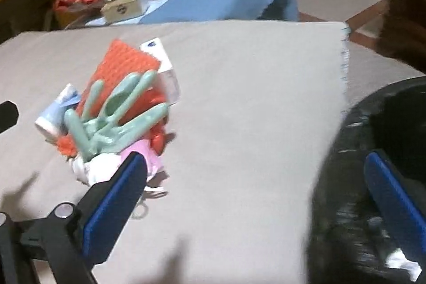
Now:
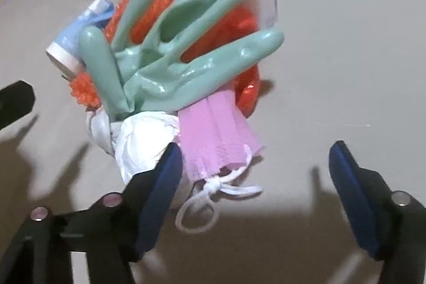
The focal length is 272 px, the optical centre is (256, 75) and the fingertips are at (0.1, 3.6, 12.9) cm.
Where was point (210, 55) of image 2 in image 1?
[132, 121]
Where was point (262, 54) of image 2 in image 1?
[157, 118]
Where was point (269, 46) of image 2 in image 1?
[161, 113]
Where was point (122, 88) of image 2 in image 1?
[89, 142]
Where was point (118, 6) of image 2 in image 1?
[82, 95]
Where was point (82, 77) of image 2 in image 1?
[63, 139]
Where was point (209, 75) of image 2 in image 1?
[133, 131]
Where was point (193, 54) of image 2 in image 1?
[124, 120]
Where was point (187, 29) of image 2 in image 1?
[119, 108]
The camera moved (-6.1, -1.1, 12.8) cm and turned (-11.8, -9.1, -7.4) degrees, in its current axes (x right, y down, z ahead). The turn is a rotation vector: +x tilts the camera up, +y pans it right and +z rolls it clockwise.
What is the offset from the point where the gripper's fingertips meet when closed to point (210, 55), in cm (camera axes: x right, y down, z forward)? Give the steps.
Same point in image 1: (132, 121)
Lens distortion: too large to triangulate
Estimated depth ≈ 14.4 cm
Right of the camera = (x - centre x) * depth / focal length = (210 - 256) * 14.4 / 272 = -2.4 cm
Down from the camera = (y - centre y) * depth / focal length = (55 - 75) * 14.4 / 272 = -1.1 cm
Offset = (right, down, depth) - fingertips = (-2.4, -1.1, 14.4) - (0.1, 3.6, 12.9) = (-2.5, -4.7, 1.5) cm
Between the fingers? no
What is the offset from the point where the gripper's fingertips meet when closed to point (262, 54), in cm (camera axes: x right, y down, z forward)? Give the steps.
Same point in image 1: (157, 118)
Lens distortion: too large to triangulate
Estimated depth ≈ 14.7 cm
Right of the camera = (x - centre x) * depth / focal length = (262 - 256) * 14.7 / 272 = 0.3 cm
Down from the camera = (y - centre y) * depth / focal length = (54 - 75) * 14.7 / 272 = -1.1 cm
Offset = (right, down, depth) - fingertips = (0.3, -1.1, 14.7) - (0.1, 3.6, 12.9) = (0.2, -4.7, 1.8) cm
Between the fingers? no
